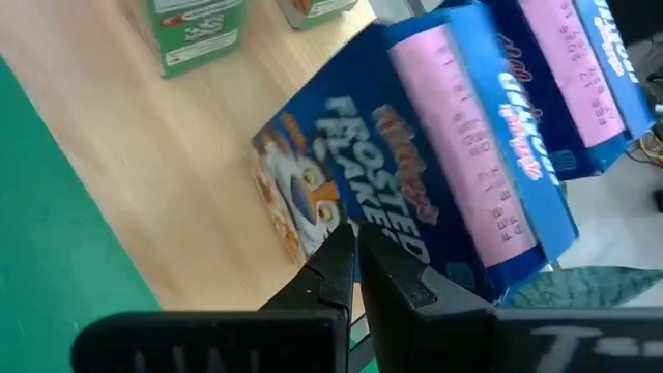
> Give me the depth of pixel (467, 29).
Roughly 0.080m
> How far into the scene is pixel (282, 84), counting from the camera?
Roughly 0.198m
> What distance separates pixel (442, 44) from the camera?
Roughly 0.077m
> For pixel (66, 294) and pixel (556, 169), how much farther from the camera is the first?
Roughly 0.034m
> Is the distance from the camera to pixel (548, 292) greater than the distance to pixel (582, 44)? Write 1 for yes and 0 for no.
1
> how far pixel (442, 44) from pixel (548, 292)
Roughly 0.230m
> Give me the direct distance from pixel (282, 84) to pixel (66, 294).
Roughly 0.147m
